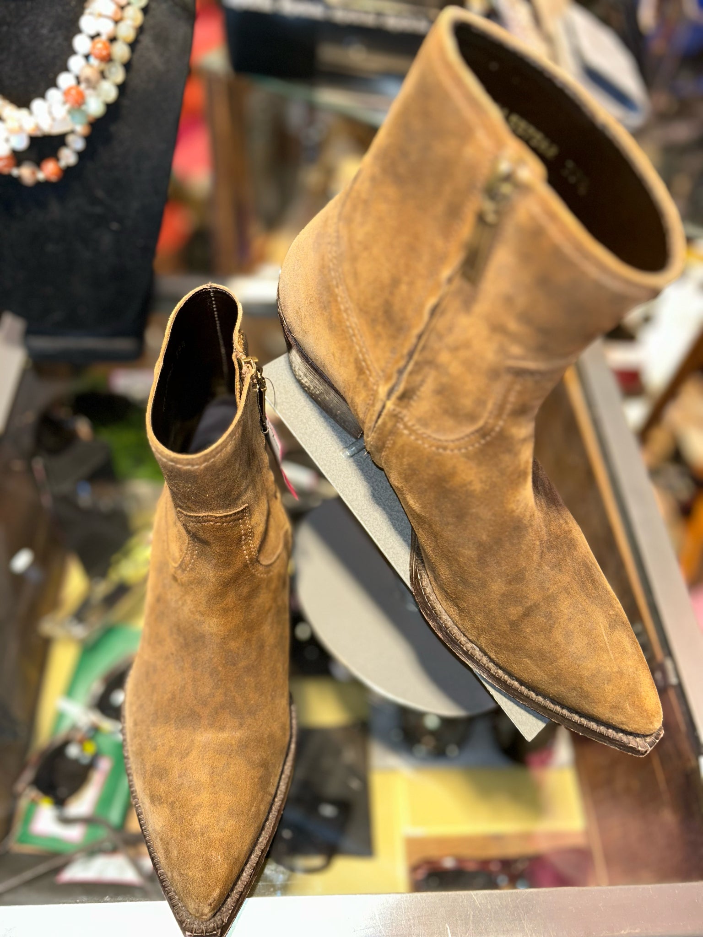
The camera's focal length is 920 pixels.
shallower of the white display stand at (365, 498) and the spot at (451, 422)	the spot at (451, 422)
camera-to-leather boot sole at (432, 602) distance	38.4 cm
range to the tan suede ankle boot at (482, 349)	31.7 cm
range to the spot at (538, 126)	32.8 cm
